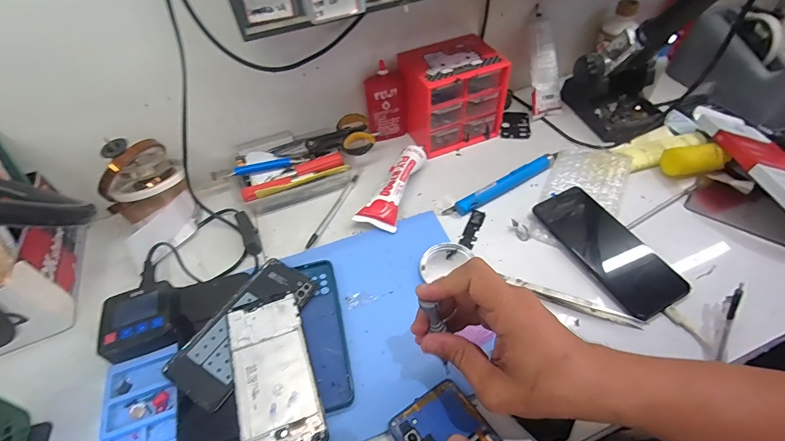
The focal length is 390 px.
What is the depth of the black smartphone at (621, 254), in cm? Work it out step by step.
Edges: (554, 195), (666, 308)
Real size across the line of sight ≈ 18.3 cm
Size in pixels = sqrt((666 - 554)^2 + (308 - 195)^2) = 159 px
Depth = focal length * real size / size in pixels = 390 * 18.3 / 159 = 44.9 cm
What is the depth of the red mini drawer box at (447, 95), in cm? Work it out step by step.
Edges: (453, 37), (453, 151)
Real size across the line of sight ≈ 16.8 cm
Size in pixels = 151 - 37 = 114 px
Depth = focal length * real size / size in pixels = 390 * 16.8 / 114 = 57.5 cm
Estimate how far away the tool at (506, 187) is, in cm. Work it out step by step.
Edges: (444, 215), (557, 153)
Real size across the line of sight ≈ 17.2 cm
Size in pixels = sqrt((557 - 444)^2 + (215 - 153)^2) = 129 px
Depth = focal length * real size / size in pixels = 390 * 17.2 / 129 = 52.0 cm
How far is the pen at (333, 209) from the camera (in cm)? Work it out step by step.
Edges: (360, 170), (306, 249)
Real size across the line of sight ≈ 12.7 cm
Size in pixels = sqrt((360 - 306)^2 + (249 - 170)^2) = 96 px
Depth = focal length * real size / size in pixels = 390 * 12.7 / 96 = 51.6 cm
